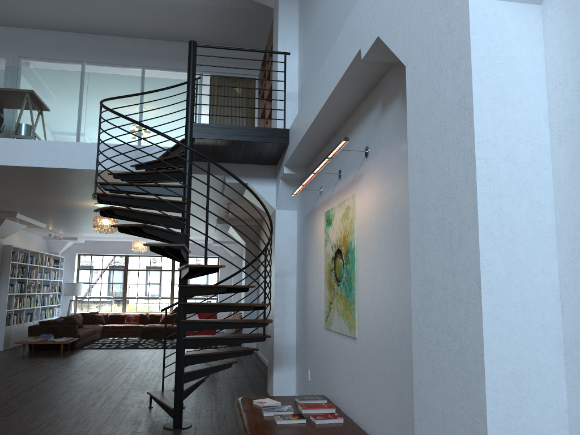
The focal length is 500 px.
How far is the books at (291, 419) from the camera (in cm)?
385.8
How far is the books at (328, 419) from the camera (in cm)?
387.8
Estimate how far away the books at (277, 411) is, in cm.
410.7
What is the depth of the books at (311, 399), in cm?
451.7
